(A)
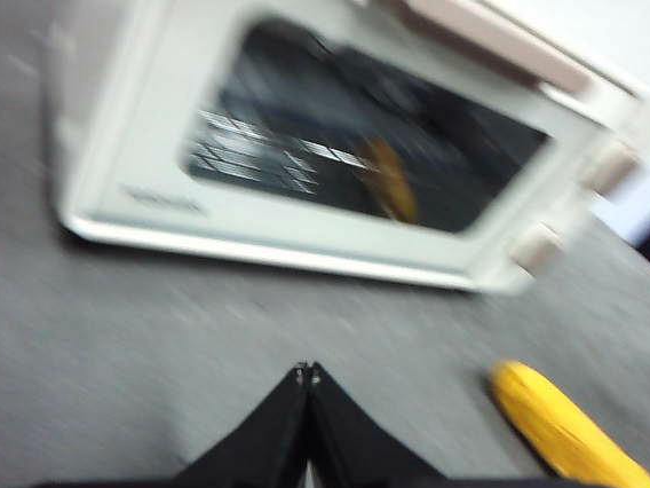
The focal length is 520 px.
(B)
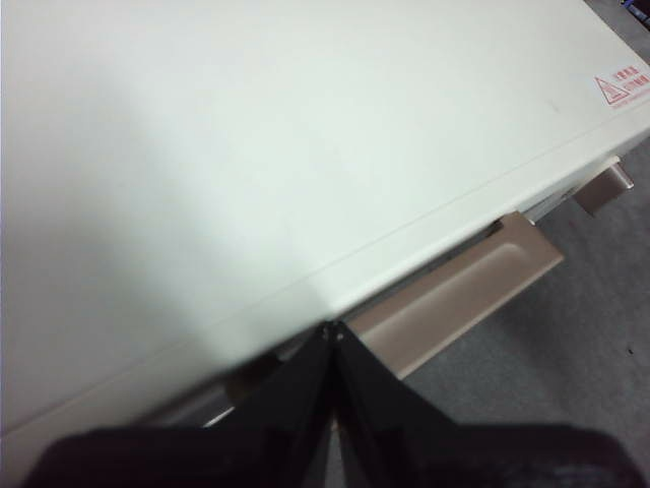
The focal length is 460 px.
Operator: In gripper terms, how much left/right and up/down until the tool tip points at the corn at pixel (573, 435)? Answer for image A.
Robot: Right by 0.161 m, down by 0.132 m
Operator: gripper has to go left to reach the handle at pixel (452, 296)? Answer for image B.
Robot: No
